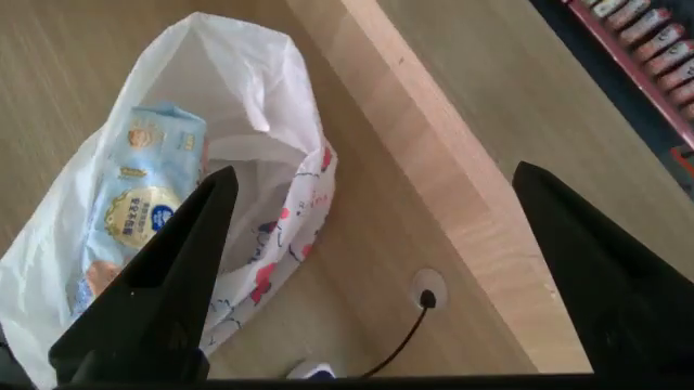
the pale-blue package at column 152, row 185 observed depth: 298 mm
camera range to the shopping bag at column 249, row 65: 363 mm
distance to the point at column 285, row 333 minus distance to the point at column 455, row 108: 151 mm
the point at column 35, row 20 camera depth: 424 mm
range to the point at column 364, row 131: 550 mm
